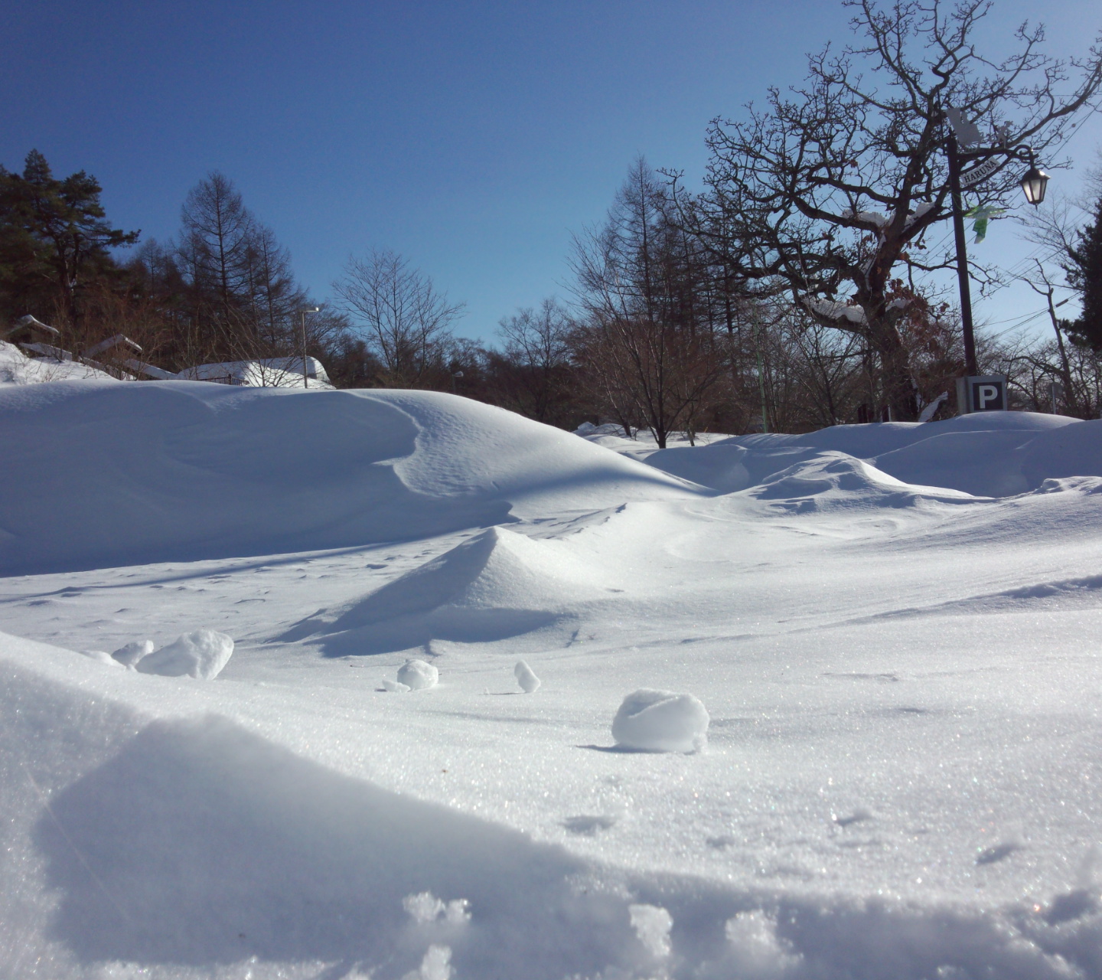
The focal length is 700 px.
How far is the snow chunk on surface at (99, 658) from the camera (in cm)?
147.1
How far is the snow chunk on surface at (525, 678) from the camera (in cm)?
179.4
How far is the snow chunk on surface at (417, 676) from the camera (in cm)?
191.2
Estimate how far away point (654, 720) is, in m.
1.12
